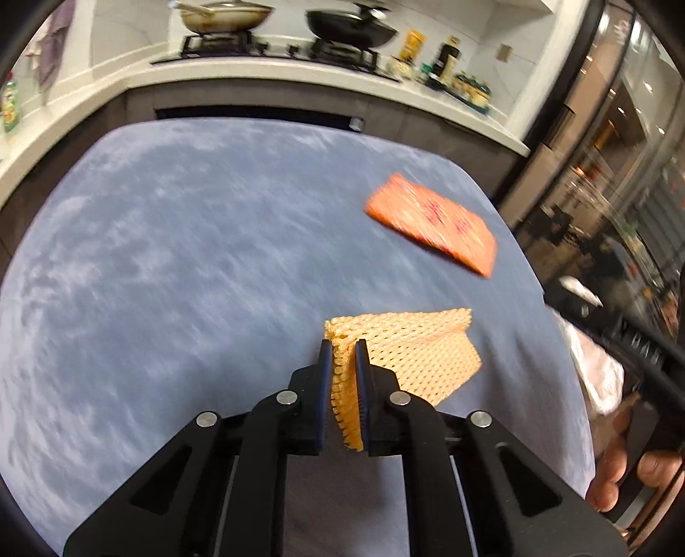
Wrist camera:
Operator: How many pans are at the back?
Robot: Two pans.
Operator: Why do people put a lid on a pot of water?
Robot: A lid keeps heat in, so the water boils faster.
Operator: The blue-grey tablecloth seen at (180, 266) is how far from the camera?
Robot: Approximately 174 millimetres.
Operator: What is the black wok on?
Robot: The stove.
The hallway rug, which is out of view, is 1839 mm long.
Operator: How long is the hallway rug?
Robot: The hallway rug is 1839 mm long.
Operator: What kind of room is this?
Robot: It looks like a kitchen.
